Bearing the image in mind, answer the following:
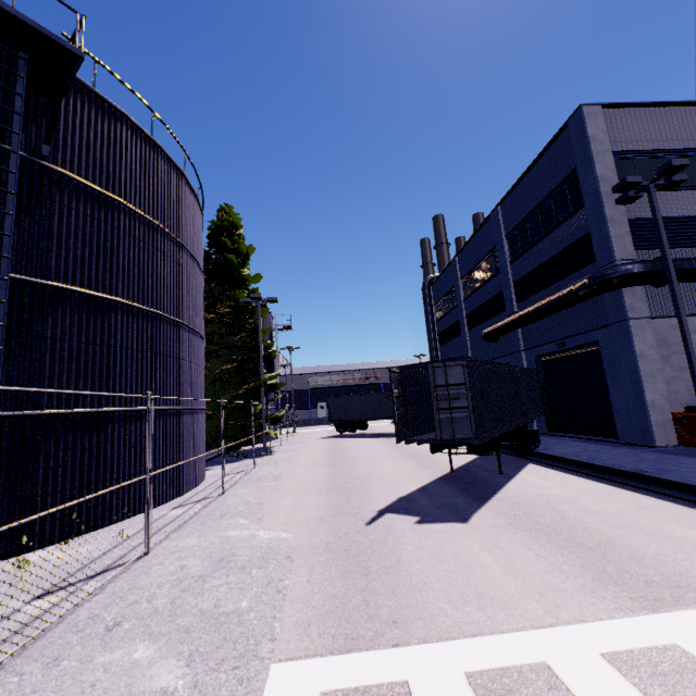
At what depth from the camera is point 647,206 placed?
15312 millimetres

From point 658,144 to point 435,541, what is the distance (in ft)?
66.5

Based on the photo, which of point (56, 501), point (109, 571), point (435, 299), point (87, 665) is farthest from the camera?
point (435, 299)

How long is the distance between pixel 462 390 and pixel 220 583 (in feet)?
23.5

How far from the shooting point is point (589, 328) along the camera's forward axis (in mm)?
16438

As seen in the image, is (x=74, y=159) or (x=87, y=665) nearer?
(x=87, y=665)

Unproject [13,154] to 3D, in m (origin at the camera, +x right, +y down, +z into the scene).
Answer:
(-7.73, -4.46, 8.05)

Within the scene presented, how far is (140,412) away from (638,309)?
18.8 m

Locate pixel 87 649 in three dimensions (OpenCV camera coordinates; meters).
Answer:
(-3.03, 3.51, 4.05)

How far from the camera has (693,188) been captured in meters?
15.6

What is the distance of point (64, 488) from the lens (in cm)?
817

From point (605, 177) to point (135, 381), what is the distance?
20017mm

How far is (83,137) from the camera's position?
31.9ft

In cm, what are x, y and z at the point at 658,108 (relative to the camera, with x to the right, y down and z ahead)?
(1447, -1118, 1622)

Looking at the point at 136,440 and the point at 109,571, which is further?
the point at 136,440

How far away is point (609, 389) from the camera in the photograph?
1555cm

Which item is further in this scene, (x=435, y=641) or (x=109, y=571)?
(x=109, y=571)

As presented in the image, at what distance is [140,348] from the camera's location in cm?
1057

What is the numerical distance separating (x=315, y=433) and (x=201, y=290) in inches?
1003

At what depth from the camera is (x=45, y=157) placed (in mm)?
8828

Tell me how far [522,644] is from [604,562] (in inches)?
101

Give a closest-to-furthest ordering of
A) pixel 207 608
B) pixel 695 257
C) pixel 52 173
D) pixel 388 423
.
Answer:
pixel 207 608
pixel 52 173
pixel 695 257
pixel 388 423

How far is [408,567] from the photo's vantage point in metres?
5.68
